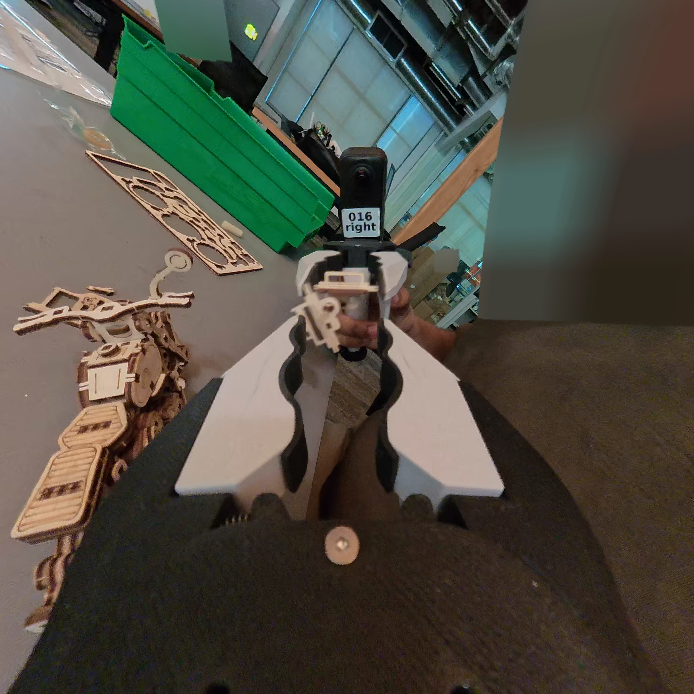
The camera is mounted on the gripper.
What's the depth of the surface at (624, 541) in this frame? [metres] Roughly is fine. I'd estimate 0.14 metres.
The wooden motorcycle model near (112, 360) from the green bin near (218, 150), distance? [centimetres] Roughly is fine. approx 38 centimetres
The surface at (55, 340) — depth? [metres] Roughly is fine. 0.14 metres from the camera.
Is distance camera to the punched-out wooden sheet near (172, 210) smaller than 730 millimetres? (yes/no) Yes.
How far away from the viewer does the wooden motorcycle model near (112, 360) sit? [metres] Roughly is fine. That's 0.11 metres.
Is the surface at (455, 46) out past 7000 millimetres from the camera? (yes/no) No.
